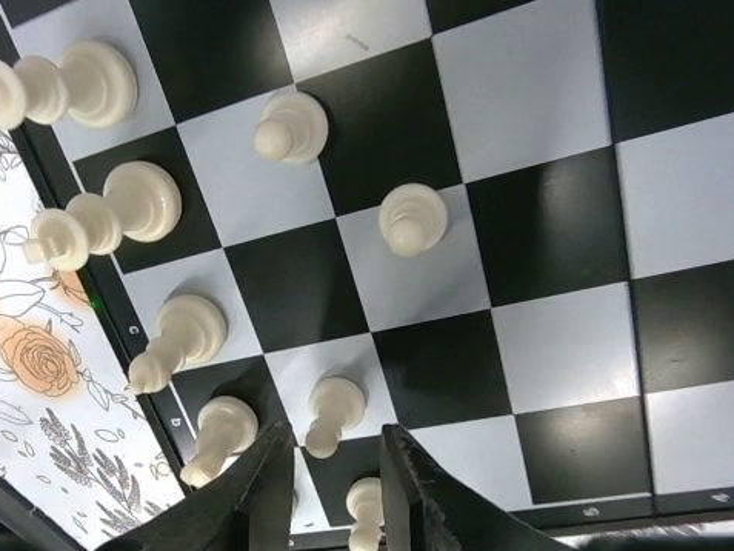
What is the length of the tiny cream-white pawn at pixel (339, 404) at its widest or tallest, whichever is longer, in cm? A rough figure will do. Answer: 2 centimetres
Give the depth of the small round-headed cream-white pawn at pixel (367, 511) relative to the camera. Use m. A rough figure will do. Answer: 0.18 metres
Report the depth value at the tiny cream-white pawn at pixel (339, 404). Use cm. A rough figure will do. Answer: 16 centimetres
